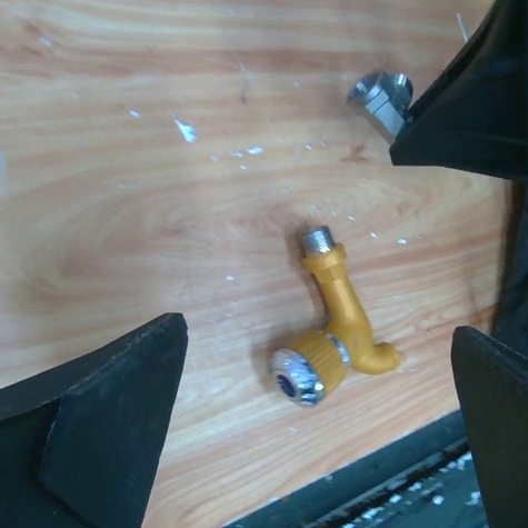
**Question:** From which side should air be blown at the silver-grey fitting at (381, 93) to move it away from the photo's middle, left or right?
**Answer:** Left.

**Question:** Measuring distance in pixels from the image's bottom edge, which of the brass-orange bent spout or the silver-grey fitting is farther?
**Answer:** The silver-grey fitting.

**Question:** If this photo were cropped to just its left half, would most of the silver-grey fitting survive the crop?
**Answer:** No.

